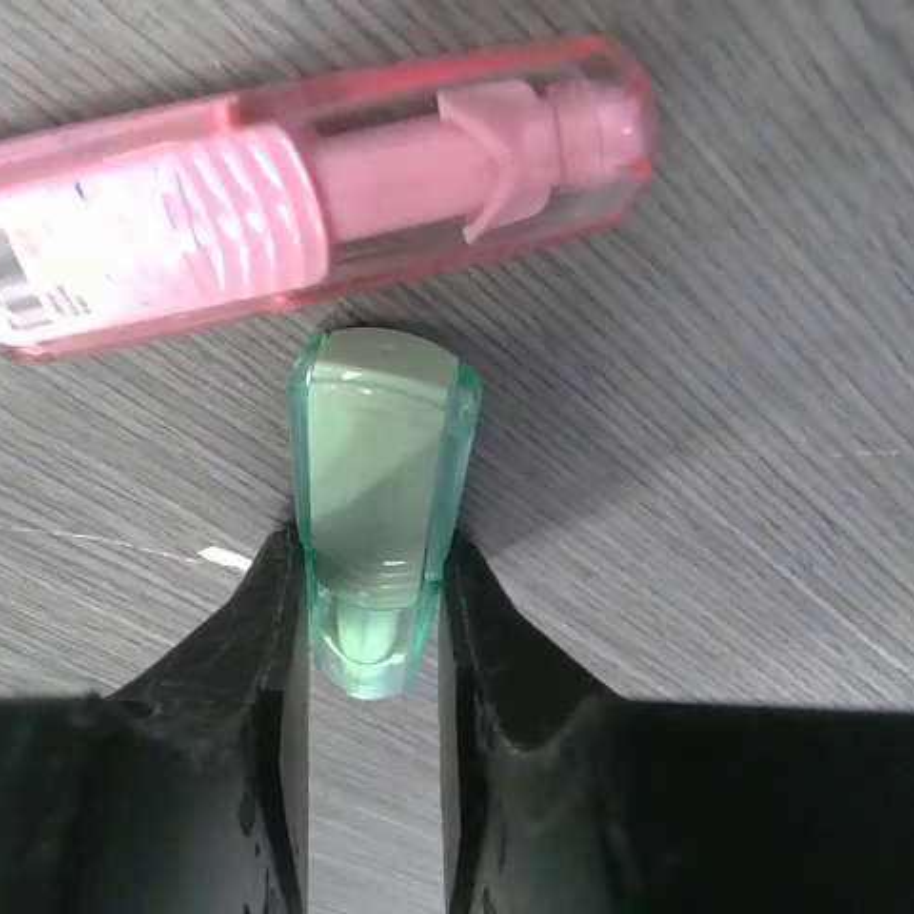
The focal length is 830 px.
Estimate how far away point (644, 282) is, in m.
0.110
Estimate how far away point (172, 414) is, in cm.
13.1
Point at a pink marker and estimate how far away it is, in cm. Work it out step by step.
Location: (164, 219)
Edge pixels: (269, 86), (315, 300)
Size in pixels = √((315 − 269)² + (300 − 86)²) = 219 px
True size ≈ 2.4 cm
Distance from the camera = focal length × true size / size in pixels = 830 × 2.4 / 219 = 9.1 cm
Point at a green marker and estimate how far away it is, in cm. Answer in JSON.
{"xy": [383, 391], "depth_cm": 10.9}
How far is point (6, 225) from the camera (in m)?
0.092
